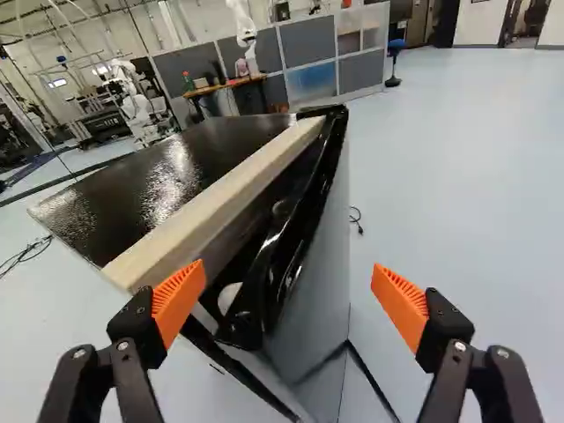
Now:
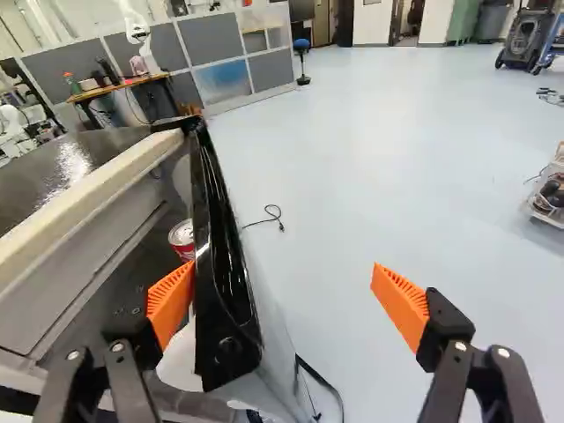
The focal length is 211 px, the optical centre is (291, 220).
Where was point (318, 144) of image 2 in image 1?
[406, 150]
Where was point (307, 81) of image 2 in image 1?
[397, 83]
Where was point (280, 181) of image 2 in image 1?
[361, 183]
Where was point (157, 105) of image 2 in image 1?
[251, 104]
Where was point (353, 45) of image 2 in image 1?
[454, 46]
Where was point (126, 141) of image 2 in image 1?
[278, 124]
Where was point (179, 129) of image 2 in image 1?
[324, 117]
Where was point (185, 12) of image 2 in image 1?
[287, 17]
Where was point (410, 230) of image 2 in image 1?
[522, 260]
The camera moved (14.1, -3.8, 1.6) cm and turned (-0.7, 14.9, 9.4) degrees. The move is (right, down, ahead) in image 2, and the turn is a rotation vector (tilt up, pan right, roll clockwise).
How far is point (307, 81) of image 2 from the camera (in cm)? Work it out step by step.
Same point in image 1: (397, 83)
Lens distortion: small
Corrected for the turn = (397, 83) rotated by (0.7, -14.9, -9.4) degrees = (314, 80)
Shift in x = 314 − 307 = 7 px, too small to triangulate
Depth ≈ 402.6 cm
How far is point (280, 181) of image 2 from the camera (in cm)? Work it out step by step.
Same point in image 1: (361, 183)
Lens distortion: small
Corrected for the turn = (361, 183) rotated by (0.7, -14.9, -9.4) degrees = (297, 176)
Shift in x = 297 − 280 = 17 px
Pixels from centre = 297 − 291 = 6 px
Depth = (focal length × move right − pixels from centre × move ahead) ÷ shift = (211 × 14.1 − 6 × 1.6) ÷ 17 = (2975.1 − 9.6) ÷ 17 = 2965.5 ÷ 17 = 174.4 cm
